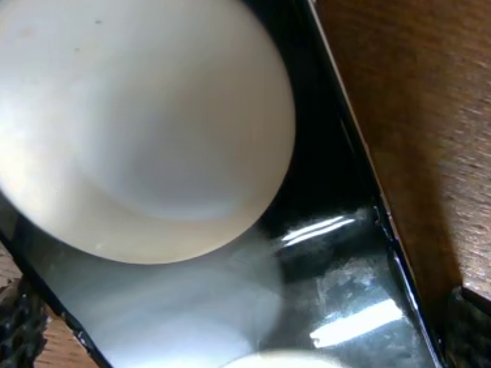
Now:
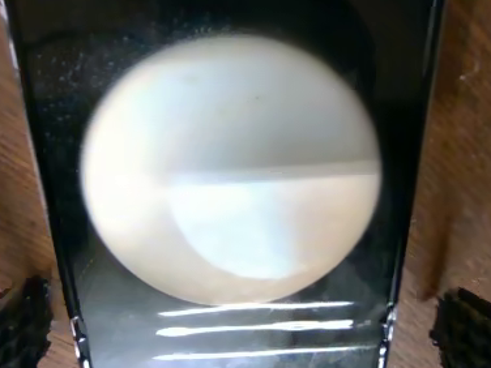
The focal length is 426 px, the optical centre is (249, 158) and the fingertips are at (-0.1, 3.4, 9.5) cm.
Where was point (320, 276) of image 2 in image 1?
[274, 190]
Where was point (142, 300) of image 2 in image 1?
[113, 277]
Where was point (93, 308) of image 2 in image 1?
[74, 300]
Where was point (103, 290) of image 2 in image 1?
[75, 280]
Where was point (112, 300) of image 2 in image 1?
[88, 287]
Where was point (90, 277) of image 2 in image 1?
[55, 269]
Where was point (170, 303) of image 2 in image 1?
[140, 272]
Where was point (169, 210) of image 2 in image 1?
[81, 174]
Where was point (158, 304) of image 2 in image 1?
[130, 277]
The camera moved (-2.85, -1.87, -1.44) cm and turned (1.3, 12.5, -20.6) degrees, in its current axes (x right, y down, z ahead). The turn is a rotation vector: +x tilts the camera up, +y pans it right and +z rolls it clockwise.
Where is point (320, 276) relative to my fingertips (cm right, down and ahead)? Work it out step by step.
Match in image 1: (274, 190)
Lens distortion: small
Without the rotation = (274, 190) rotated by (-1.3, -12.5, 20.6) degrees = (167, 190)
Shift in x = 167 - 320 = -153 px
Pixels from centre = 167 - 249 = -82 px
Depth = (focal length · move right - pixels from centre · move ahead) / shift = (426 · (-2.85) - (-82) · (-1.44)) / (-153) = (-1214.1 - 118.08) / (-153) = -1332.18 / (-153) = 8.7 cm
Right of the camera = (x - centre x) · depth / focal length = (320 - 249) · 8.7 / 426 = 1.4 cm
Down from the camera = (y - centre y) · depth / focal length = (276 - 158) · 8.7 / 426 = 2.4 cm
Offset = (right, down, depth) - fingertips = (1.4, 2.4, 8.7) - (-0.1, 3.4, 9.5) = (1.5, -1.0, -0.8) cm
Would the fingertips close on that exact spot? maybe
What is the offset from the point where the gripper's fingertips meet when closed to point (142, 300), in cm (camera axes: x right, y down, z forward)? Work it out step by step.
Match in image 1: (113, 277)
Lens distortion: small
Without the rotation = (113, 277) rotated by (-1.3, -12.5, 20.6) degrees = (-39, 221)
Shift in x = -39 - 142 = -181 px
Pixels from centre = -39 - 249 = -288 px
Depth = (focal length · move right - pixels from centre · move ahead) / shift = (426 · (-2.85) - (-288) · (-1.44)) / (-181) = (-1214.1 - 414.72) / (-181) = -1628.82 / (-181) = 9.0 cm
Right of the camera = (x - centre x) · depth / focal length = (142 - 249) · 9.0 / 426 = -2.3 cm
Down from the camera = (y - centre y) · depth / focal length = (300 - 158) · 9.0 / 426 = 3.0 cm
Offset = (right, down, depth) - fingertips = (-2.3, 3.0, 9.0) - (-0.1, 3.4, 9.5) = (-2.2, -0.4, -0.5) cm
Would the fingertips close on that exact spot? maybe
